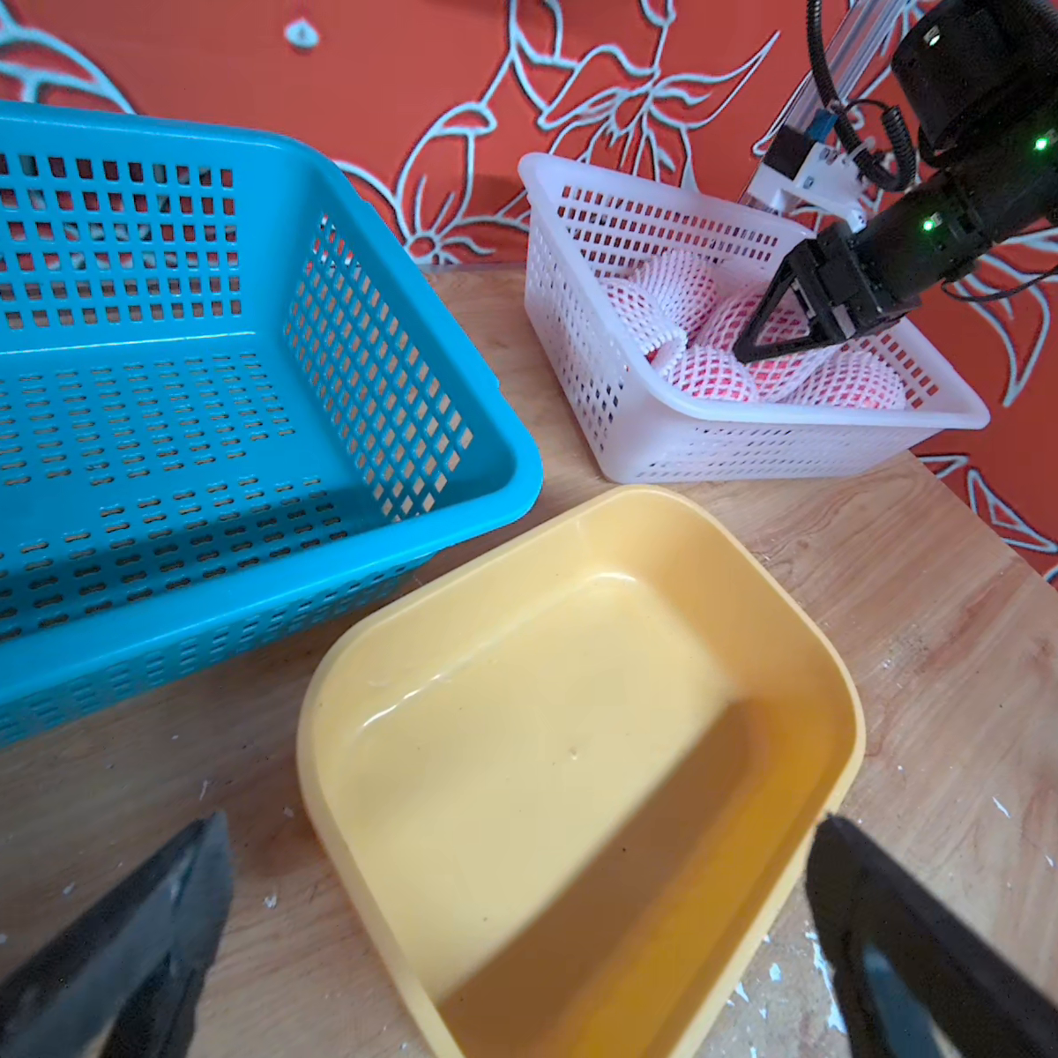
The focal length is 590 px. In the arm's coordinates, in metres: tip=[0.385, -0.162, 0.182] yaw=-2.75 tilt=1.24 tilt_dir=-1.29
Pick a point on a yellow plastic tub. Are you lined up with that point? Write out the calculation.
Yellow plastic tub: at (583, 729)
Spot straight below the gripper: (403, 955)
Gap right in the picture ≈ 0.087 m
Gap up in the picture ≈ 0.098 m
Picture right, in the arm's axes = (cos(yaw), sin(yaw)) = (cos(-2.75), sin(-2.75)) = (-0.924, -0.382)
Picture up, in the arm's axes = (-sin(yaw), cos(yaw)) = (0.382, -0.924)
Move = gap right · picture right + gap up · picture up = 0.087 · (-0.924, -0.382) + 0.098 · (0.382, -0.924) = (-0.043, -0.124) m
Goal = tip + move = (0.385, -0.162) + (-0.043, -0.124) = (0.342, -0.286) m
Distance to move = √((-0.043)² + (-0.124)²) = 0.131 m
Lined up (within 0.02 m)? 0.131 ≥ 0.02, so no
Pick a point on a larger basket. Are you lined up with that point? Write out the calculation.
Larger basket: at (71, 365)
Spot straight below the gripper: (403, 955)
Gap right in the picture ≈ -0.201 m
Gap up in the picture ≈ 0.238 m
Picture right, in the arm's axes = (cos(yaw), sin(yaw)) = (cos(-2.75), sin(-2.75)) = (-0.924, -0.382)
Picture up, in the arm's axes = (-sin(yaw), cos(yaw)) = (0.382, -0.924)
Move = gap right · picture right + gap up · picture up = -0.201 · (-0.924, -0.382) + 0.238 · (0.382, -0.924) = (0.277, -0.143) m
Goal = tip + move = (0.385, -0.162) + (0.277, -0.143) = (0.662, -0.305) m
Distance to move = √(0.277² + (-0.143)²) = 0.312 m
Lined up (within 0.02 m)? 0.312 ≥ 0.02, so no
